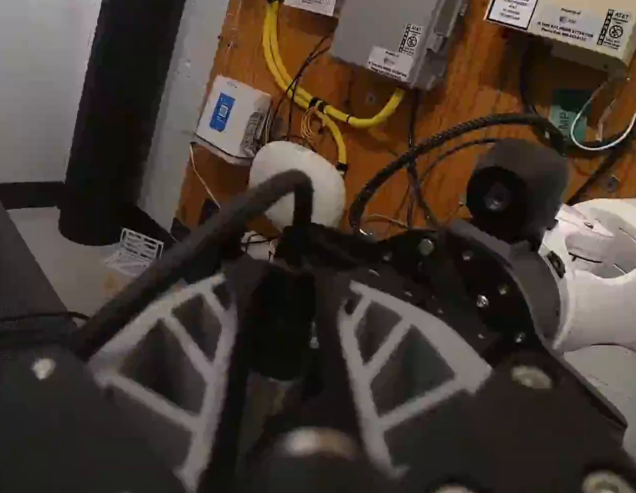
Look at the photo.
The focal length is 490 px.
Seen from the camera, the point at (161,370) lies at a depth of 0.1 m.
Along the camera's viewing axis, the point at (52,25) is 1.4 m out.
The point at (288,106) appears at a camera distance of 1.3 m.
